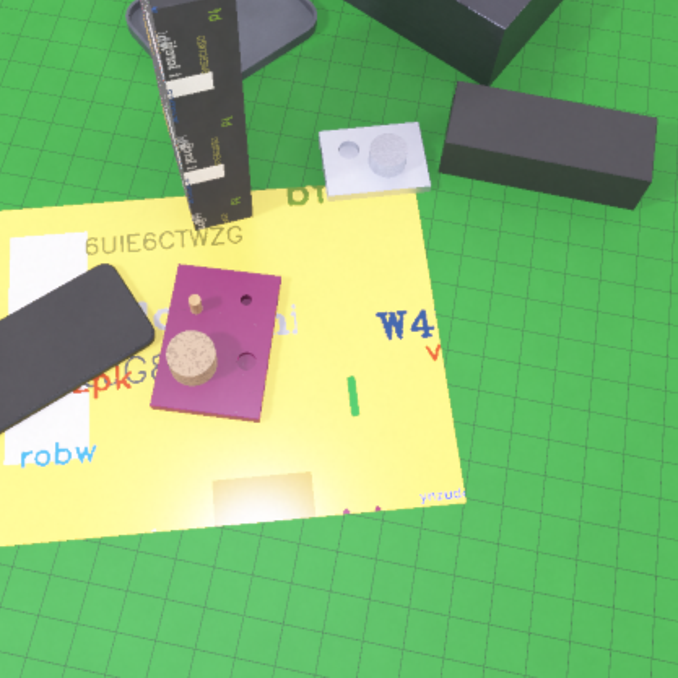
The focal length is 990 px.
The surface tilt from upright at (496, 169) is 0 degrees.
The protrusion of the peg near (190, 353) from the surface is 2.0 cm.
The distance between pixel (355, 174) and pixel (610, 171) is 18.5 cm.
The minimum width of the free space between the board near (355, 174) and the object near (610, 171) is 0.9 cm.
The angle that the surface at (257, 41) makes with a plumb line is 90 degrees.
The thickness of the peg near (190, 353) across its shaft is 3.3 cm.
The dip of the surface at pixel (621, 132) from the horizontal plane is 0 degrees.
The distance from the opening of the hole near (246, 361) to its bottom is 0.5 cm.
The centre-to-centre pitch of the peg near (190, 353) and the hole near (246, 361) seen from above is 3.7 cm.
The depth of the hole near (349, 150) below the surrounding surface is 0.6 cm.
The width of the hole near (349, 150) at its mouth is 1.6 cm.
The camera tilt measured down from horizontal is 68 degrees.
